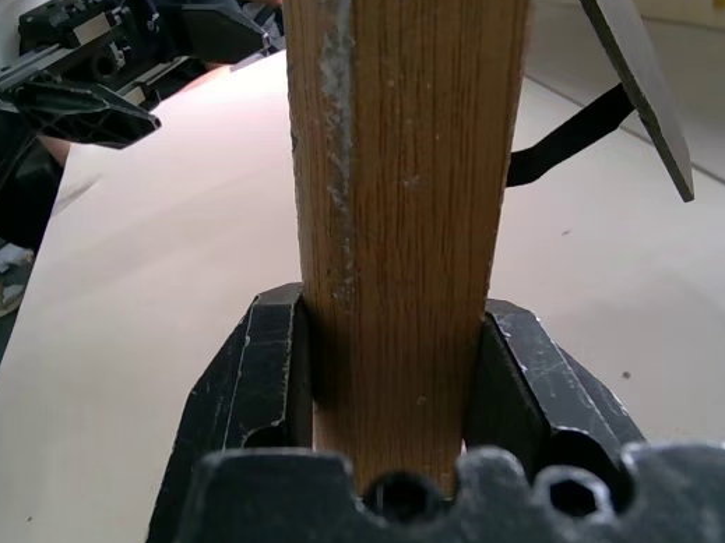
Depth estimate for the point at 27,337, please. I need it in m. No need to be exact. 0.34 metres
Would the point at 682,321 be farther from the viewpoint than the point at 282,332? Yes
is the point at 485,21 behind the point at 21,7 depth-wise No
